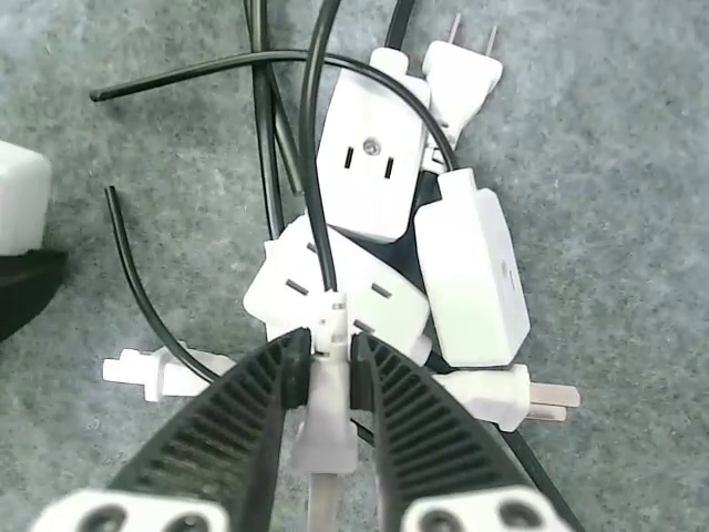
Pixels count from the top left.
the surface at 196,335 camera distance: 0.169 meters
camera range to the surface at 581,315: 0.172 meters
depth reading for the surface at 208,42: 0.163 meters
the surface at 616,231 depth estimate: 0.170 meters
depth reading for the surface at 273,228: 0.162 meters
